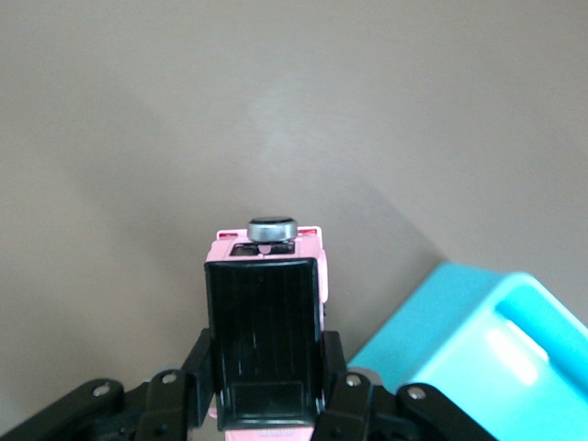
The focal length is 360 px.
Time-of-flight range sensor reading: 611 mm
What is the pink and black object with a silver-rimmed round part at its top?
A toy vehicle
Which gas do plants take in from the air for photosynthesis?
Plants take in carbon dioxide for photosynthesis.
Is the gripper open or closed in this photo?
The gripper is closed around an object.
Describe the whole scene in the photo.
A black gripper at the bottom of the view holds a pink and black toy vehicle. To the right is a bright blue plastic container, and a plain grey surface fills the background.
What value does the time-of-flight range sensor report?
611 mm
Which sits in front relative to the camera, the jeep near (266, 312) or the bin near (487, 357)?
the jeep
